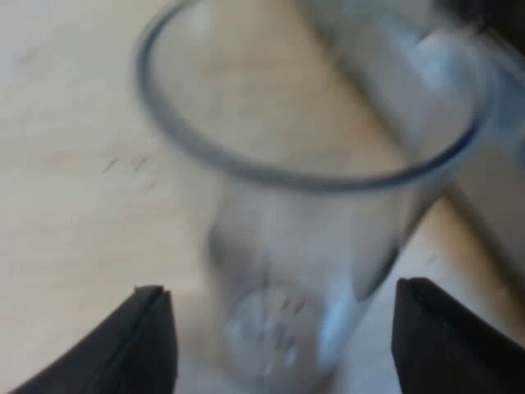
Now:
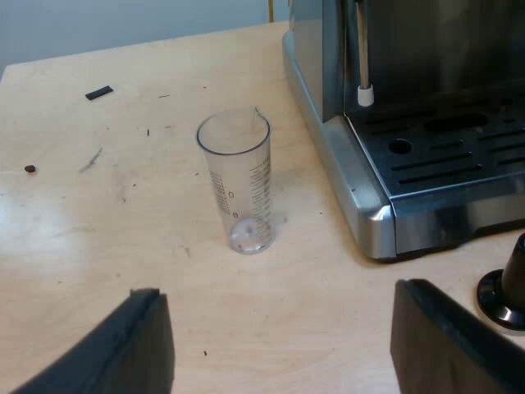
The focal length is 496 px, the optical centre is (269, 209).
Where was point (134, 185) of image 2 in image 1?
out of view
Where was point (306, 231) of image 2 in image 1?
hidden
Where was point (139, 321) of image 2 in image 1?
on the gripper
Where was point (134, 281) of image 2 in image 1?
out of view
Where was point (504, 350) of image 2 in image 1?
on the gripper
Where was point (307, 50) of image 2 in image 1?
out of view
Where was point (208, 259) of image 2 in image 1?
out of view
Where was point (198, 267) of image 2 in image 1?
out of view
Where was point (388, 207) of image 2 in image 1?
out of view
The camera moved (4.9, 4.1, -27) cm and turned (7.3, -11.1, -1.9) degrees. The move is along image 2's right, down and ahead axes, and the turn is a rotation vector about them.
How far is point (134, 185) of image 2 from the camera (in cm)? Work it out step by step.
Match in image 1: out of view, so can't triangulate
Depth by eye ≈ 48.9 cm
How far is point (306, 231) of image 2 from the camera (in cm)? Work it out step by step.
Match in image 1: hidden, so can't triangulate
Depth by eye ≈ 42.9 cm
